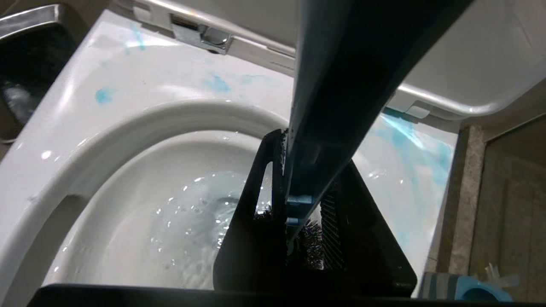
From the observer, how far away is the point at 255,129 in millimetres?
314

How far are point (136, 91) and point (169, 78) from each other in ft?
0.117

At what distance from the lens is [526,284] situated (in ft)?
2.096

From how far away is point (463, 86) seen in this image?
238 mm

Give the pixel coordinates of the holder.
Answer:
[467, 288]

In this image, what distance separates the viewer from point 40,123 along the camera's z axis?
0.250 metres

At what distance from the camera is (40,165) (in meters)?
0.238

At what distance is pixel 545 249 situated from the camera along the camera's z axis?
2.122 ft

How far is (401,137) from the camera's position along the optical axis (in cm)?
28.2

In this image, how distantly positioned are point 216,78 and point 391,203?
0.215 m

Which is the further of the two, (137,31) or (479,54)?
(137,31)

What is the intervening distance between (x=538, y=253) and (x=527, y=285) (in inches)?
3.18

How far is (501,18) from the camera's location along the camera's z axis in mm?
185

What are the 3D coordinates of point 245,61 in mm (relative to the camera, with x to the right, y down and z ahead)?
(-31, -99, 296)

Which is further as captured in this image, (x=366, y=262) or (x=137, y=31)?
(x=137, y=31)

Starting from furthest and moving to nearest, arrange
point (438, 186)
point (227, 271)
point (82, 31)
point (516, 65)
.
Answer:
point (82, 31) > point (438, 186) > point (516, 65) > point (227, 271)

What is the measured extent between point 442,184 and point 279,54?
8.23 inches

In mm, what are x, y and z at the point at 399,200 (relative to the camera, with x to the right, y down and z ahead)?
(120, 46, 261)
